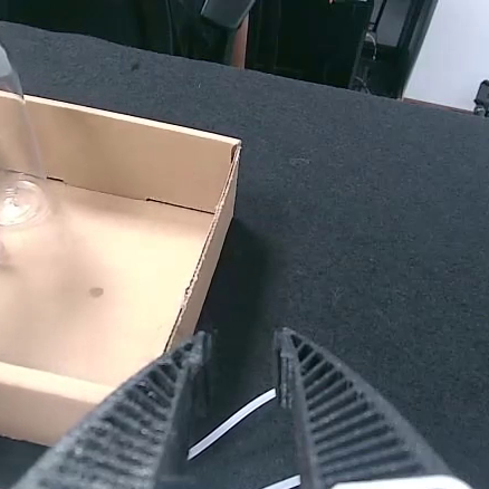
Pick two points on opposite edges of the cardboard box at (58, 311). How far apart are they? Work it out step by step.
Actual size ~ 18.9 cm
Endpoints: (17, 437), (124, 116)
Apparent size = sqrt((124 - 17)**2 + (437 - 116)**2) = 338 px
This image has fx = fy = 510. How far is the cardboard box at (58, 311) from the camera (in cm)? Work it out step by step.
Depth = focal length * actual size / apparent size = 510 * 18.9 / 338 = 28.5 cm
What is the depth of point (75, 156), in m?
0.337
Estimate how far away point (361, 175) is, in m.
0.396
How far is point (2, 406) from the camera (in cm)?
21.3
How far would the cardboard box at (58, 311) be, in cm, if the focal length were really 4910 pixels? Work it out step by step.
Depth = focal length * actual size / apparent size = 4910 * 18.9 / 338 = 274.6 cm
